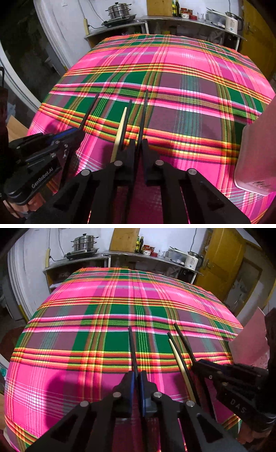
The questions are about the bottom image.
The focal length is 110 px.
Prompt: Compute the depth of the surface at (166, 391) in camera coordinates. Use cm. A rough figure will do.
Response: 12

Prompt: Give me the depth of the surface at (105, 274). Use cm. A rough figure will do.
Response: 31

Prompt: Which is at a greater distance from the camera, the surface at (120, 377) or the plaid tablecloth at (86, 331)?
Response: plaid tablecloth at (86, 331)

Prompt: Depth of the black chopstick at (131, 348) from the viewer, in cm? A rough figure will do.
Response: 15

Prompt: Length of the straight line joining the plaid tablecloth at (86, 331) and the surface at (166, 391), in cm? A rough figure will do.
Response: 14

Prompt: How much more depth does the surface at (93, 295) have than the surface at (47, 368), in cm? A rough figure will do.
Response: 11

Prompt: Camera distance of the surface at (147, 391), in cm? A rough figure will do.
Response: 8

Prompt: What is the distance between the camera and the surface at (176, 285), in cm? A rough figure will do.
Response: 34

